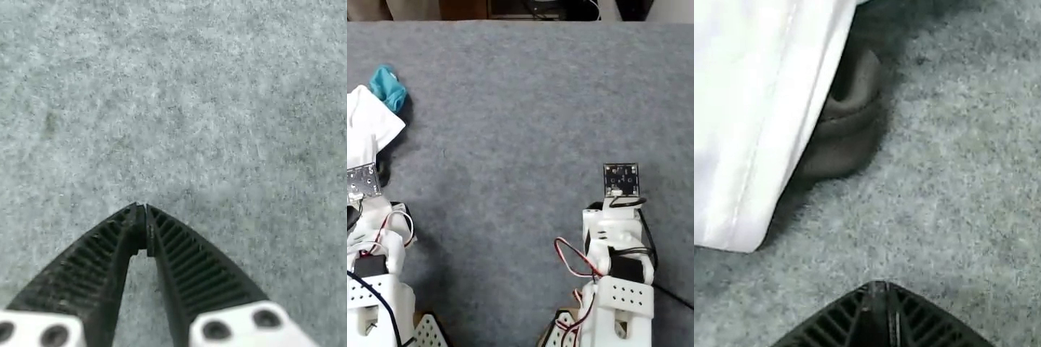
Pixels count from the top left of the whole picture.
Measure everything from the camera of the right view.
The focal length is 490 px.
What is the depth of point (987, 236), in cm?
15.4
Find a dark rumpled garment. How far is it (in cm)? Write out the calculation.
Location: (844, 123)
Edge pixels: (827, 178), (876, 57)
Span in the image = sqrt((876 - 827)**2 + (178 - 57)**2) = 131 px
Physical span ~ 4.1 cm
Distance from the camera = focal length * physical span / span in the image = 490 * 4.1 / 131 = 15.3 cm
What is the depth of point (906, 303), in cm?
11.8
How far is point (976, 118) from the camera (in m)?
0.166
